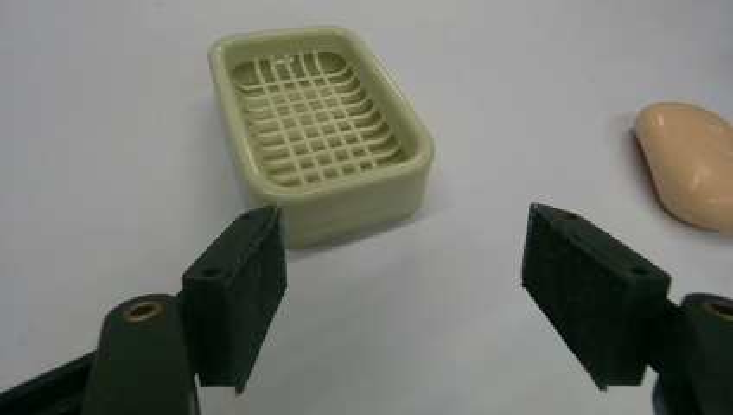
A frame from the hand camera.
Q: Tell me if the dish is wider than 20 centimetres. (Y/N)
A: N
Q: Any idea how far the soap at (692, 163) is from the dish at (320, 130)? (in cm) Leave out the unit.
A: 19.5
Q: Can you tell how far the dish is from the camera? (in cm) Leave out the unit.
A: 18.8
